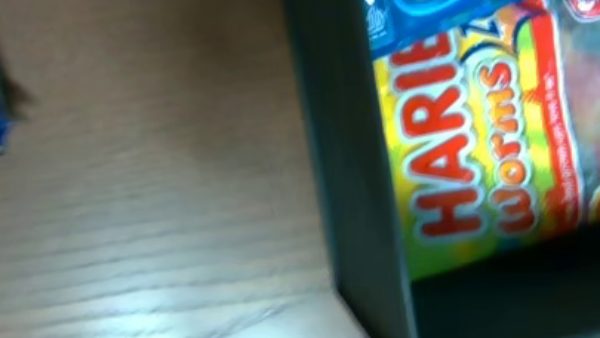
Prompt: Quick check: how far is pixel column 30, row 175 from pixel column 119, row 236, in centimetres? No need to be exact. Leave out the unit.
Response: 4

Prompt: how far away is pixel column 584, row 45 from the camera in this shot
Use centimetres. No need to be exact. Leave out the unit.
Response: 19

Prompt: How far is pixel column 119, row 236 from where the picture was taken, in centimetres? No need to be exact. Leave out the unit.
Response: 19

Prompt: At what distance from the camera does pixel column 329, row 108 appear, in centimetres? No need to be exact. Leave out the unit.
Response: 17

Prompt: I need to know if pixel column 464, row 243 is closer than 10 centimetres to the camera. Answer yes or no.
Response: No

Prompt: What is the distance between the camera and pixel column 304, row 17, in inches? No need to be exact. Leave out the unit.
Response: 7

